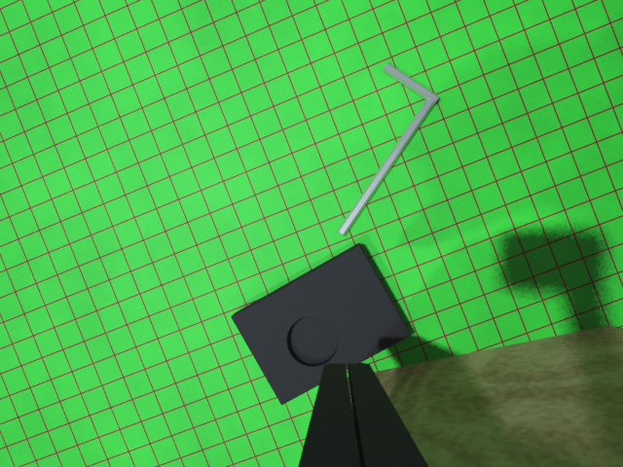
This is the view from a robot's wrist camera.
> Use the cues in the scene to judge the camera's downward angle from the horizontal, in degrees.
85
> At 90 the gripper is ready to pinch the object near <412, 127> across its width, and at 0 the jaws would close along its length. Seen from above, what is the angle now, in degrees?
55
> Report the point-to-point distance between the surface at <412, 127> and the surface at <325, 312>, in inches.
4
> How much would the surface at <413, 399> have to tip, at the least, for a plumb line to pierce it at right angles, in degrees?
90
